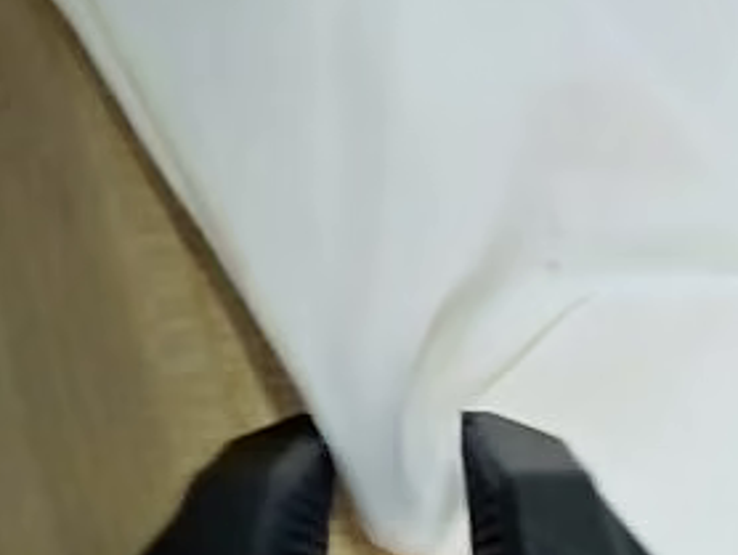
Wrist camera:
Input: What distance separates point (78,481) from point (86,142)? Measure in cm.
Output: about 4.6 centimetres
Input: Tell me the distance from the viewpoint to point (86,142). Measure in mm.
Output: about 110 millimetres
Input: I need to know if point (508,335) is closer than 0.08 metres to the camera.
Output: no
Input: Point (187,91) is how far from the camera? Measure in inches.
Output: about 4.5 inches
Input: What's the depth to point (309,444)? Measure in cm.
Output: about 8.5 centimetres
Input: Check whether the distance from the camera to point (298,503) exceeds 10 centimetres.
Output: no
